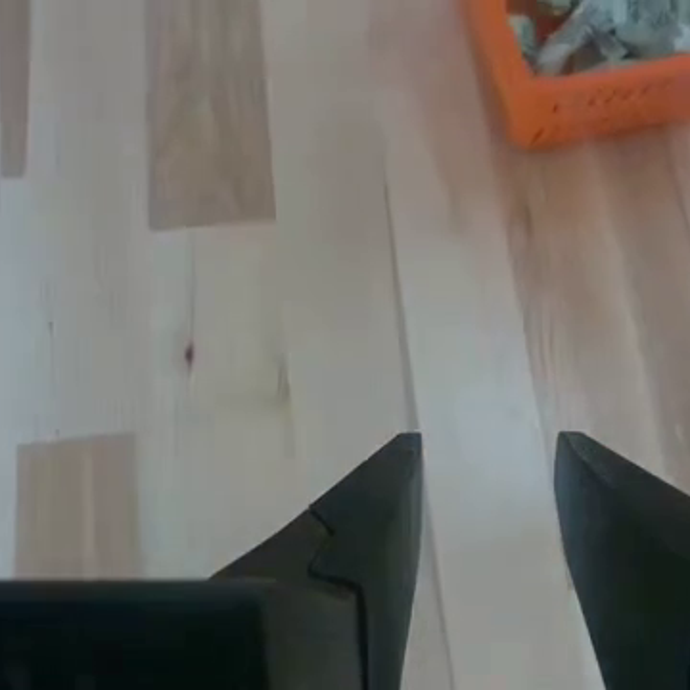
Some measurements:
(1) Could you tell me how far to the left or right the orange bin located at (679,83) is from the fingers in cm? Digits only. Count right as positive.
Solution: 8
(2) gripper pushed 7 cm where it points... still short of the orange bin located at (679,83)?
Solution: Yes
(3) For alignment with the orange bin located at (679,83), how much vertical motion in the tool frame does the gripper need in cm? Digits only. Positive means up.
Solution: 7
